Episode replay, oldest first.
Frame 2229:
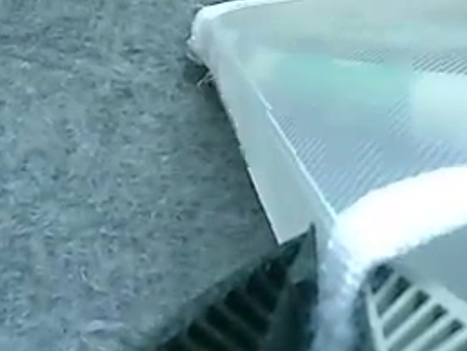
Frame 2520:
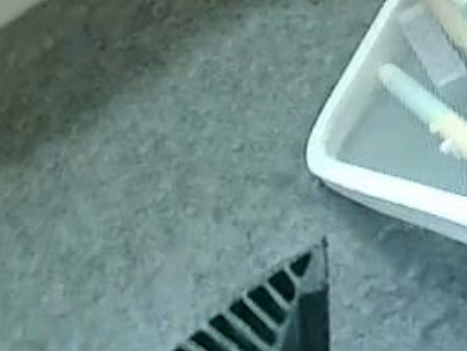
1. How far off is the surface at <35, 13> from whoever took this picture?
20.5 inches
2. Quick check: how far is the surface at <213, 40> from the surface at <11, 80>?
5.1 inches
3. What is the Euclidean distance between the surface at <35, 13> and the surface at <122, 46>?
2.9 inches
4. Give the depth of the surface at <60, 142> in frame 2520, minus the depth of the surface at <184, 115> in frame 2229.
6.4 inches
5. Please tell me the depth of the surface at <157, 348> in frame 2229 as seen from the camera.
4.2 inches
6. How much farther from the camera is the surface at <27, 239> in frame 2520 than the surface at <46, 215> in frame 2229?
5.7 inches
